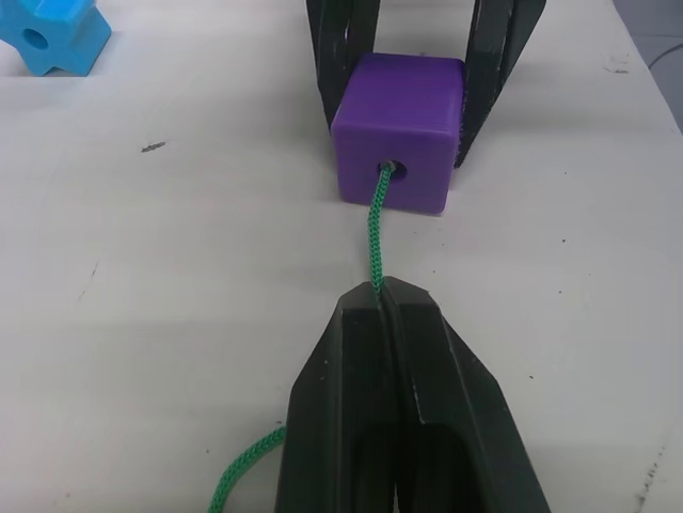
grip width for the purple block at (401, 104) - 1.1 inches
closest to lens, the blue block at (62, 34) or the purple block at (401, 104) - the purple block
